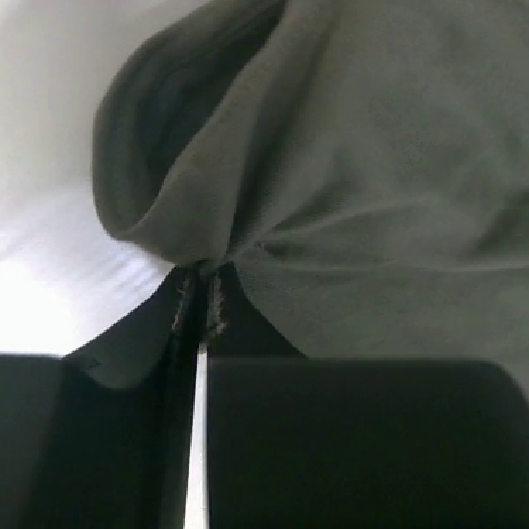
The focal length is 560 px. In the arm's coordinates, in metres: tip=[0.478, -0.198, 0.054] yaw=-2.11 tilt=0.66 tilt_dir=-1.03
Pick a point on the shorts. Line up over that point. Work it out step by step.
Shorts: at (440, 120)
Where the gripper would land: (170, 211)
Offset right in the image: about 0.077 m
Offset up in the image: about 0.033 m
Image right, in the arm's axes = (cos(yaw), sin(yaw)) = (cos(-2.11), sin(-2.11)) = (-0.513, -0.858)
Image up, in the arm's axes = (-sin(yaw), cos(yaw)) = (0.858, -0.513)
Move = offset right * image right + offset up * image up = 0.077 * (-0.513, -0.858) + 0.033 * (0.858, -0.513) = (-0.011, -0.083) m
Goal = tip + move = (0.478, -0.198) + (-0.011, -0.083) = (0.467, -0.281) m
Distance to move = sqrt((-0.011)^2 + (-0.083)^2) = 0.084 m
Lined up before the move (within 0.02 m)? 0.084 >= 0.02, so no
